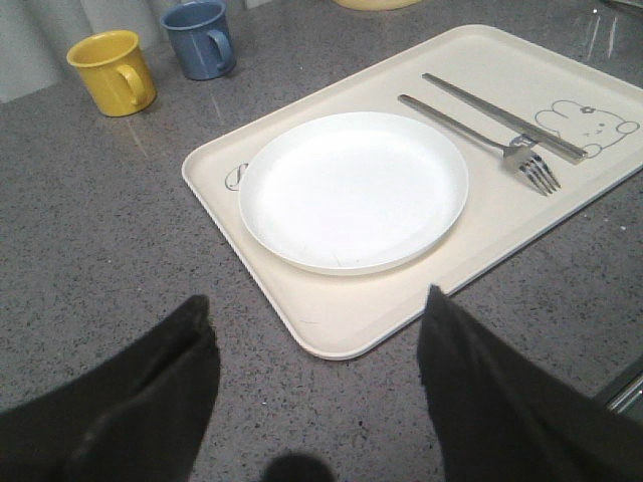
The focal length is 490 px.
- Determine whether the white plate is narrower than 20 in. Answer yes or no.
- yes
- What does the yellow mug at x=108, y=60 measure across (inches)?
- around 2.5 in
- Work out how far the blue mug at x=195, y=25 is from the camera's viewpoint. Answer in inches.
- around 21.0 in
